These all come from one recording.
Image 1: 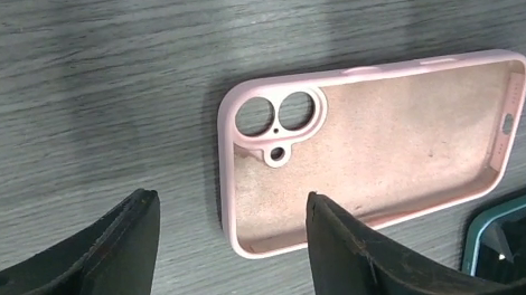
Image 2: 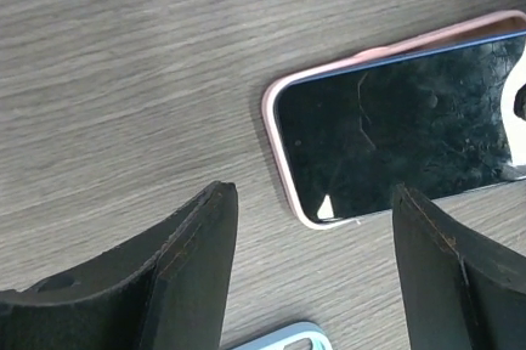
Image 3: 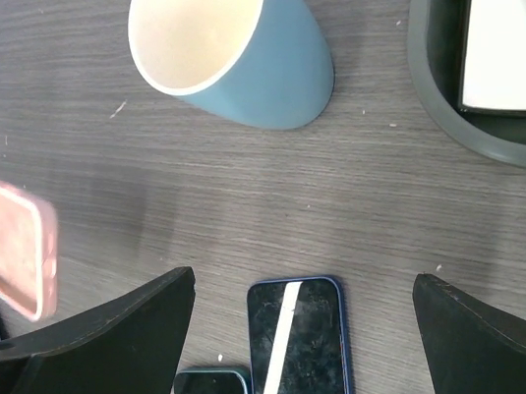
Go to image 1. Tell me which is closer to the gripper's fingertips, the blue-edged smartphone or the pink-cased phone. The pink-cased phone.
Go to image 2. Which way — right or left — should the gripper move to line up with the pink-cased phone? Right.
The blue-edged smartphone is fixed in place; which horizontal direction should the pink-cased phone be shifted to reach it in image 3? Right.
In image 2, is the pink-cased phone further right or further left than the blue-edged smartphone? Right.
